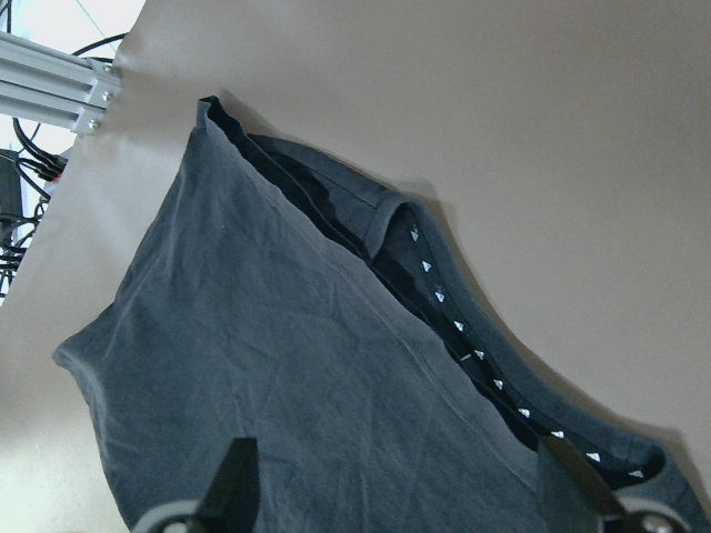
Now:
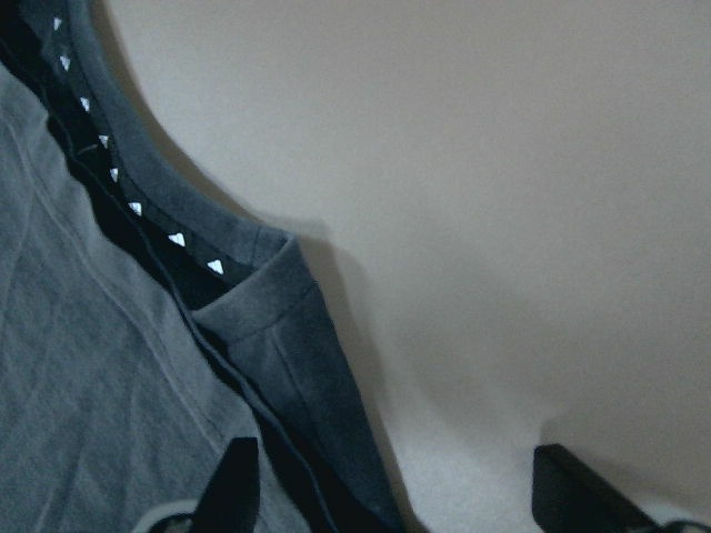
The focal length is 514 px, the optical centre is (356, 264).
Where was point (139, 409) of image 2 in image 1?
out of view
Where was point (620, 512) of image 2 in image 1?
on the gripper
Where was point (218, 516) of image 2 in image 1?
on the gripper
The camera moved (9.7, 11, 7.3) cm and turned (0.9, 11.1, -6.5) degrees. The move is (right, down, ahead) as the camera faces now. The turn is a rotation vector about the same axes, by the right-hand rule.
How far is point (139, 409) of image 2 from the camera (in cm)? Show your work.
In image 1: out of view, so can't triangulate
Estimated depth ≈ 18.3 cm
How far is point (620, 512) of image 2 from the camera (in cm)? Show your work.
In image 1: it moves with the camera, so can't triangulate
Estimated depth ≈ 9.9 cm
